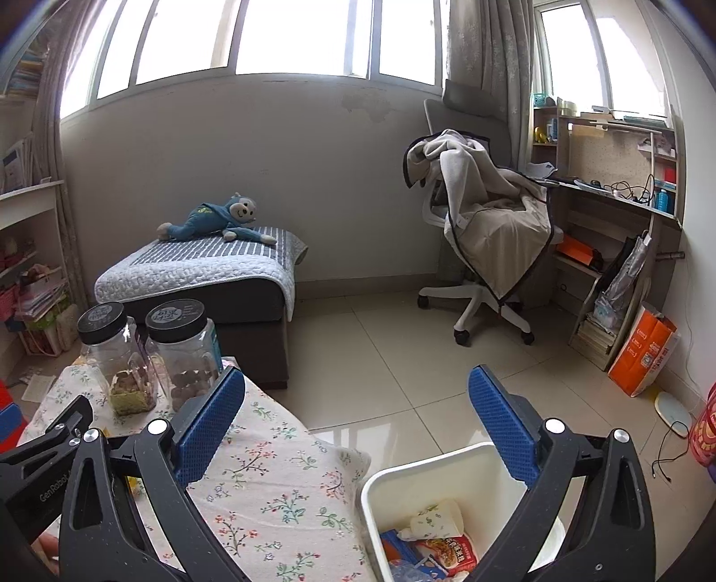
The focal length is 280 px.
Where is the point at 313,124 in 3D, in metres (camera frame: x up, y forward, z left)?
(0.716, 1.011, 0.190)

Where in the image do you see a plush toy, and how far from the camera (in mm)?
(205, 221), 799 mm

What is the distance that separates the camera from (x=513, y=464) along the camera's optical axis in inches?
2.61

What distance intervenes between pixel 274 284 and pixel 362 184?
0.781 metres

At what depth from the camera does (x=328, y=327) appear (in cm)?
109.5

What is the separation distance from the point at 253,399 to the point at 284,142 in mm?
1015

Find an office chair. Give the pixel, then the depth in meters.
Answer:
(474, 298), 1.113 meters

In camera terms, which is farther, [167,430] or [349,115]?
[349,115]

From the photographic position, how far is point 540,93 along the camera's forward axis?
3.571 ft

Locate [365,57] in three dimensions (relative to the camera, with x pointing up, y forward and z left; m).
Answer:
(1.123, 0.960, -0.034)

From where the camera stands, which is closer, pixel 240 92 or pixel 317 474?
pixel 317 474

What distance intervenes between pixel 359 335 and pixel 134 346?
0.820 metres

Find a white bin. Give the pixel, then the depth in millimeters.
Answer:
(447,469), 312 millimeters

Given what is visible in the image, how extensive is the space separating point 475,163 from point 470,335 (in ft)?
2.211

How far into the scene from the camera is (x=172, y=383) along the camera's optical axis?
1.018 feet

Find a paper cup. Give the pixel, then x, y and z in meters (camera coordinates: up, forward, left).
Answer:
(436, 521), at (-0.417, 0.361, -0.143)

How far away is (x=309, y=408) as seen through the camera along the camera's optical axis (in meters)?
0.710

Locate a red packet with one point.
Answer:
(452, 553)

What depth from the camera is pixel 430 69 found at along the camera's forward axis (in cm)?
104.4

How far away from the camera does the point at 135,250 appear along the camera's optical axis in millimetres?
955

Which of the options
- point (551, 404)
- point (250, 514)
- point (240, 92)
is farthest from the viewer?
point (240, 92)

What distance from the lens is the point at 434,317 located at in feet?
3.940
